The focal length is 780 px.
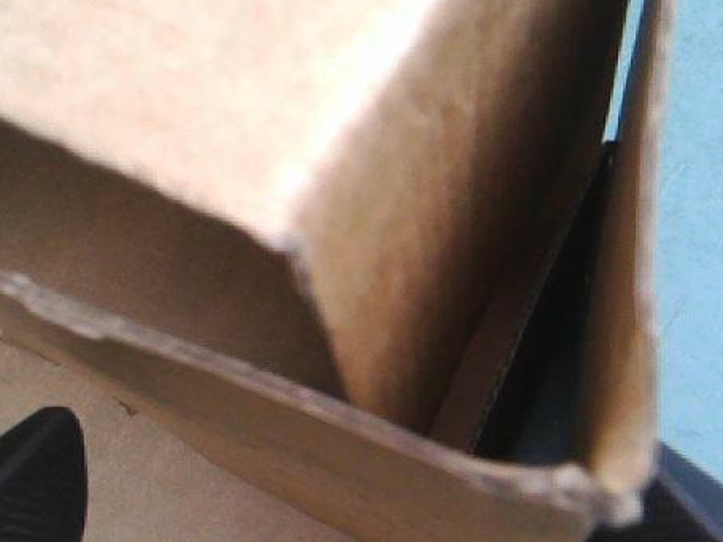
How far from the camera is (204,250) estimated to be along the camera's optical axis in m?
0.278

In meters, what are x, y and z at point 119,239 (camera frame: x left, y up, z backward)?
(0.089, 0.012, -0.286)

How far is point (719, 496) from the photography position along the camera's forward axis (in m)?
0.096

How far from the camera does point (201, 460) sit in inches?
9.69

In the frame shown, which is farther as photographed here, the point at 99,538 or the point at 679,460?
the point at 99,538

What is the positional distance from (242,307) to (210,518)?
6.9 centimetres

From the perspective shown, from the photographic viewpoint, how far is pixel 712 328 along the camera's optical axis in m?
0.243

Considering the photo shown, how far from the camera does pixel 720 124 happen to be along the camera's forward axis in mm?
271

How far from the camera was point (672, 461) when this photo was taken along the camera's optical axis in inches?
4.13

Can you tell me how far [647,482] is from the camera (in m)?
0.102

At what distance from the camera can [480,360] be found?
24.8cm

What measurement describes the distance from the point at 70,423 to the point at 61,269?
18.5cm

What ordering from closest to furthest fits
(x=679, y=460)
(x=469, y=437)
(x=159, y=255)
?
(x=679, y=460)
(x=469, y=437)
(x=159, y=255)

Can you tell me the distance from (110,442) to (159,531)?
0.112 feet

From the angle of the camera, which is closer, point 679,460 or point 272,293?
point 679,460

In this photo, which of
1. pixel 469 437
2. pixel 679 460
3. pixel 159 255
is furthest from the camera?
pixel 159 255

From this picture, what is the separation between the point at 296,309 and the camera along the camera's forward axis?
0.264 m

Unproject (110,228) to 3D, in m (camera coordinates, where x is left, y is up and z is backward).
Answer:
(0.093, 0.016, -0.288)

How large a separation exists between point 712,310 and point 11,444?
0.685 ft

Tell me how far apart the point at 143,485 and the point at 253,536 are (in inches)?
1.56

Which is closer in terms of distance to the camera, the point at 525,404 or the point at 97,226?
the point at 525,404

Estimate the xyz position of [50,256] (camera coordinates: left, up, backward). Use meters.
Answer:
(0.115, 0.005, -0.287)

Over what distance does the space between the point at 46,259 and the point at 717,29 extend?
0.256 meters
